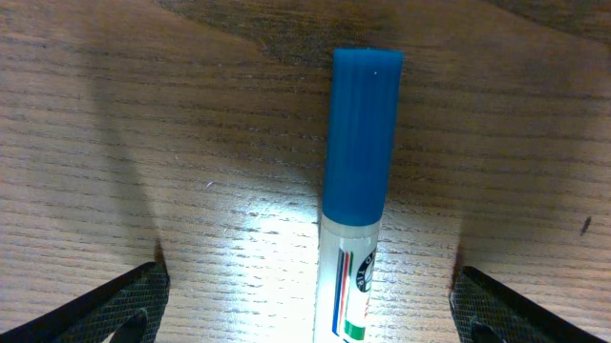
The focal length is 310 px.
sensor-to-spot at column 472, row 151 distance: 8.0 cm
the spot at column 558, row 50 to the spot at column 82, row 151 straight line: 12.0 cm
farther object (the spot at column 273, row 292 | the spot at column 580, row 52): The spot at column 273, row 292
